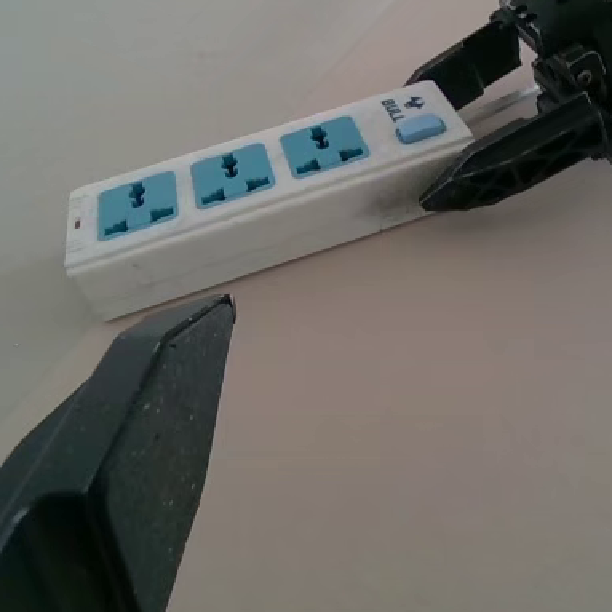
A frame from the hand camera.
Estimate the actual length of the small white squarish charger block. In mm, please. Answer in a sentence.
The overall length of the small white squarish charger block works out to 173 millimetres.
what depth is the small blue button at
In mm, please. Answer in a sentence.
In this image, the depth of the small blue button is roughly 270 millimetres.
